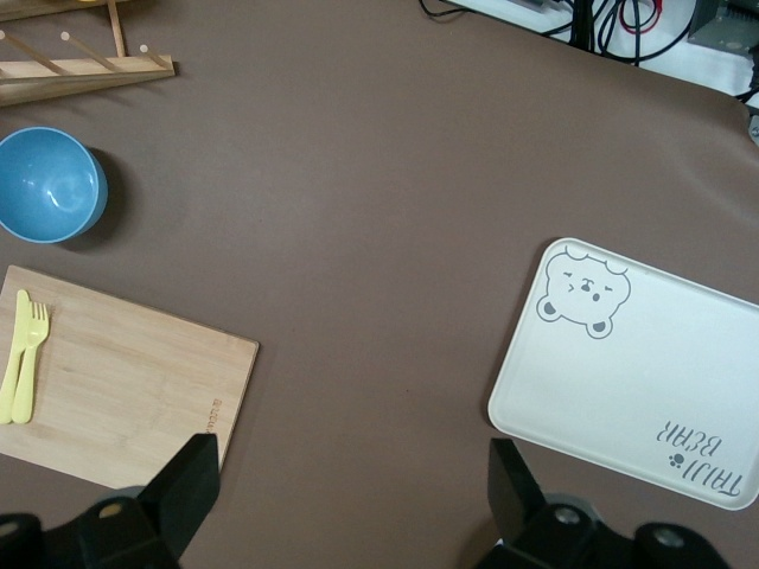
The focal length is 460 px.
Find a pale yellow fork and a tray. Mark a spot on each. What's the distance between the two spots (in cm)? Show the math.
Pale yellow fork: at (38, 332), depth: about 57.8 cm
Tray: at (629, 373), depth: about 60.1 cm
Difference across the image: about 76.4 cm
Depth difference = 60.1 - 57.8 = 2.3 cm
Straight-line distance = sqrt(difference across the image^2 + depth difference^2) = sqrt(76.4^2 + 2.3^2) = 76.4 cm
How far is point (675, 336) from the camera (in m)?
0.601
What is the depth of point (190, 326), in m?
0.583
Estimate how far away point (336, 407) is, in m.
0.603
